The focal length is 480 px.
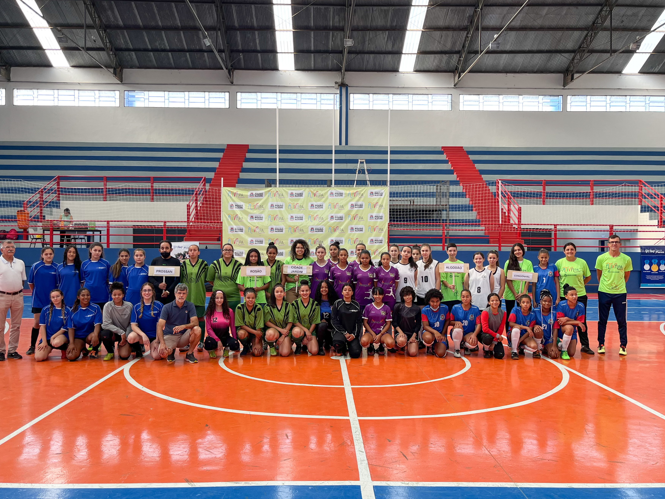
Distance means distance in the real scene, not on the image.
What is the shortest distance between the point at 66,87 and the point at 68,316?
22.0 metres

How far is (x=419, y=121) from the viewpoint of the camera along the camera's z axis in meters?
25.9

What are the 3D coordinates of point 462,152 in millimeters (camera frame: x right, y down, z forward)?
(6803, -5084, 25572)

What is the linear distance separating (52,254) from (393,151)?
1985cm

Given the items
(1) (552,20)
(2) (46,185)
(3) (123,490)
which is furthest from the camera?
(1) (552,20)

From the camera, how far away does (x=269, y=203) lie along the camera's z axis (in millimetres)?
12623

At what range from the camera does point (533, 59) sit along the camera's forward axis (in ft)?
81.4

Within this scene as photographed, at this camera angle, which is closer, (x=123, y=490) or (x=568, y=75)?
(x=123, y=490)

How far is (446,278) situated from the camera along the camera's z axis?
331 inches

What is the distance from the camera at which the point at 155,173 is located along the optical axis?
2377cm

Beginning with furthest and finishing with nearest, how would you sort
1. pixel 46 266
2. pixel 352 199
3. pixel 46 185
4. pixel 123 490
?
1. pixel 46 185
2. pixel 352 199
3. pixel 46 266
4. pixel 123 490

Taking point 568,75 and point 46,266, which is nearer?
point 46,266

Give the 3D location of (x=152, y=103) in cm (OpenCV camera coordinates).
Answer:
(-957, -775, 2542)

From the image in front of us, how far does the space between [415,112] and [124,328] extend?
21550mm

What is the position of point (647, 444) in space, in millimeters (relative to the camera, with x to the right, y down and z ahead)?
(2874, 1786, 4506)

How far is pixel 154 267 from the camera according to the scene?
7891mm

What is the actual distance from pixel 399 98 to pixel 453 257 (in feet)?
63.8

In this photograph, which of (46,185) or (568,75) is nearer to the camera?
(46,185)

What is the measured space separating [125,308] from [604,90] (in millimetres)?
27263

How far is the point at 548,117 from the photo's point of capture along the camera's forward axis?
26139 mm

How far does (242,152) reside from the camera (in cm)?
2508

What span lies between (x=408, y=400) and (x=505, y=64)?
937 inches

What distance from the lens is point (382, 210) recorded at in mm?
12743
